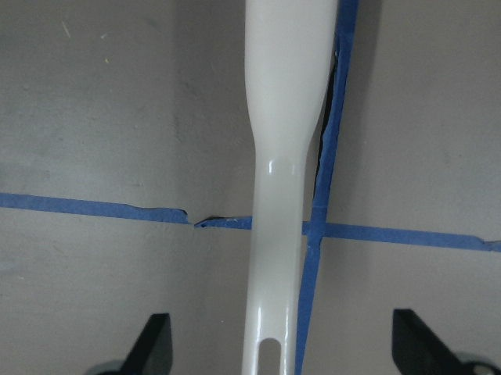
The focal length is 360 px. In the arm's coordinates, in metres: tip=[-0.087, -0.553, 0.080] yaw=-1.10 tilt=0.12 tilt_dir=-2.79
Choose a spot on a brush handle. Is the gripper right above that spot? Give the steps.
Brush handle: at (290, 33)
Spot straight below the gripper: (278, 314)
Gap right in the image ~ 0.007 m
Gap up in the image ~ 0.122 m
Image right, in the arm's axes = (cos(yaw), sin(yaw)) = (cos(-1.10), sin(-1.10)) = (0.454, -0.891)
Image up, in the arm's axes = (-sin(yaw), cos(yaw)) = (0.891, 0.454)
Move = gap right * image right + gap up * image up = 0.007 * (0.454, -0.891) + 0.122 * (0.891, 0.454) = (0.112, 0.049) m
New position = tip + move = (-0.087, -0.553) + (0.112, 0.049) = (0.025, -0.504) m
Length of the move = sqrt(0.112**2 + 0.049**2) = 0.122 m
Lined up (within 0.02 m)? 0.122 >= 0.02, so no
